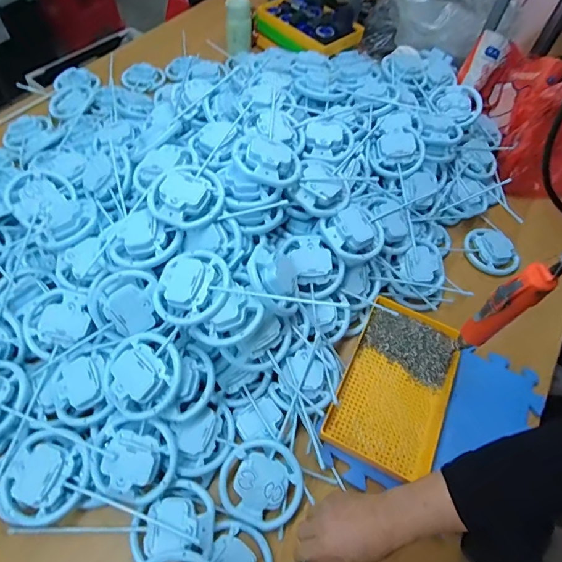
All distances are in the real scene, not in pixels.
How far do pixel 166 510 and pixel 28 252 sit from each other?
0.454 metres

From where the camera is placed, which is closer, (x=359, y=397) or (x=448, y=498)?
(x=448, y=498)

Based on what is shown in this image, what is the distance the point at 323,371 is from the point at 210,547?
255mm

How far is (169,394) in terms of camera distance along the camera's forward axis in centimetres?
49.8

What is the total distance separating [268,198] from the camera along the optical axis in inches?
22.91

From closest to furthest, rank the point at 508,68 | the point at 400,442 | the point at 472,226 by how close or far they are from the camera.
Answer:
the point at 400,442 → the point at 472,226 → the point at 508,68

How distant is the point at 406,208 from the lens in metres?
0.710

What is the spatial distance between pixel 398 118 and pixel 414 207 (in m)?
0.176

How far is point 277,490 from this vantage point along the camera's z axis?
520 mm

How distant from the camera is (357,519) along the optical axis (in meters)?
0.440

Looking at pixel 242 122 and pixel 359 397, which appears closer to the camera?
pixel 359 397

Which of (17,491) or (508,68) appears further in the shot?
(508,68)

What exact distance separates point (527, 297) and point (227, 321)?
0.342 metres

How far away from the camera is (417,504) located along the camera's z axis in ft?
1.384

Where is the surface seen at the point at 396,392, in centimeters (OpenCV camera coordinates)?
(17.5, 16.9, 61.8)

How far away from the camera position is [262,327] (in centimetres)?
52.9

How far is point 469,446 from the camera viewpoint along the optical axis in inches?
23.13

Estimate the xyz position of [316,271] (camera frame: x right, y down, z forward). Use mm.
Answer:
(53, -15, 603)

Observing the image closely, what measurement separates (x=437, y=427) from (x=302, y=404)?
0.208 m

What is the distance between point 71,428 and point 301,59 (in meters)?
0.847

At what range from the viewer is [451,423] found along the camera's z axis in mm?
603

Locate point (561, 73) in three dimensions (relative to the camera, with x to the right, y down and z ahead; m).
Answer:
(0.613, -0.456, 0.882)

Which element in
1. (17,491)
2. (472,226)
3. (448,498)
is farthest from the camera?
(472,226)
